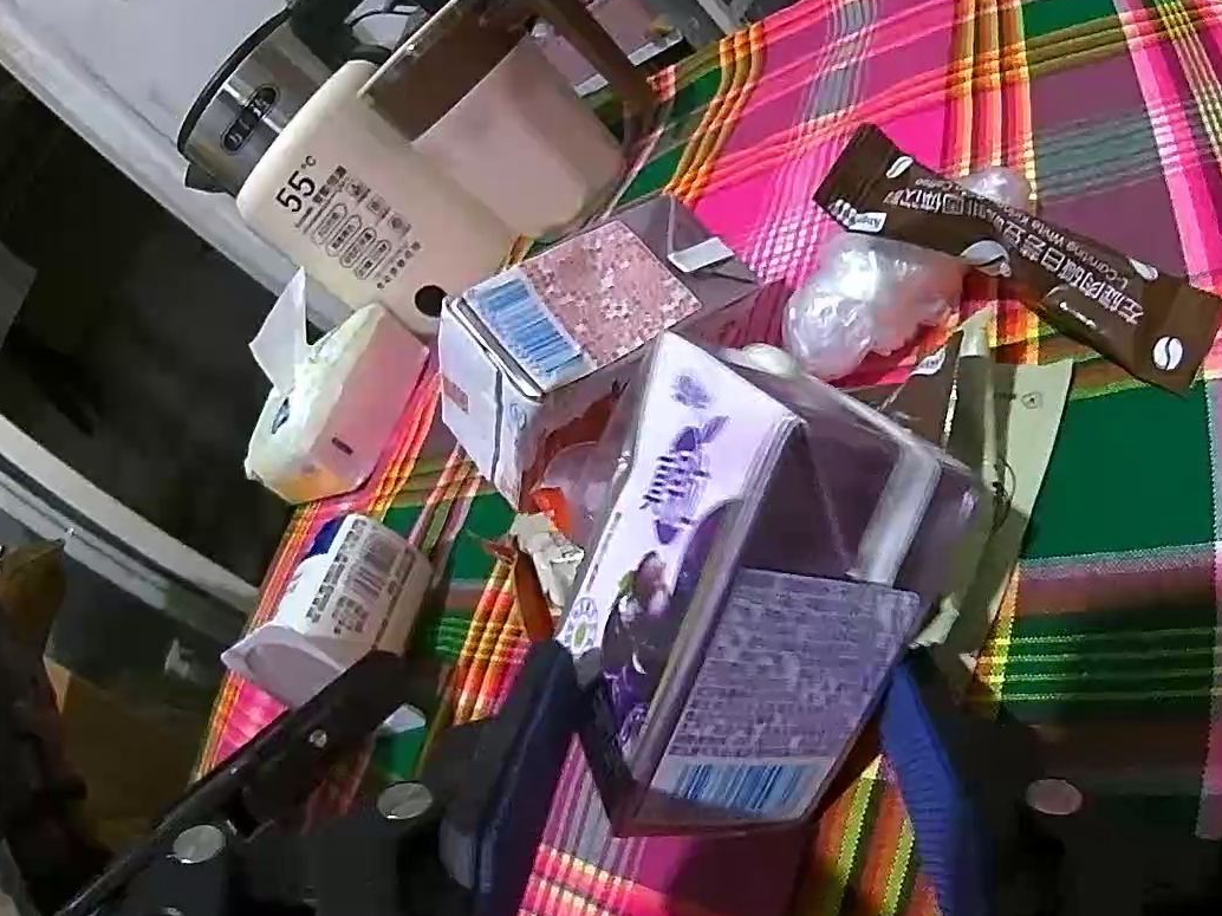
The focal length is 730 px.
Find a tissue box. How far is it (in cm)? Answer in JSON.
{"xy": [774, 544], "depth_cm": 9.1}
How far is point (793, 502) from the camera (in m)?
0.091
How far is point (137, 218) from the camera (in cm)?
188.4
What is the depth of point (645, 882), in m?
0.134
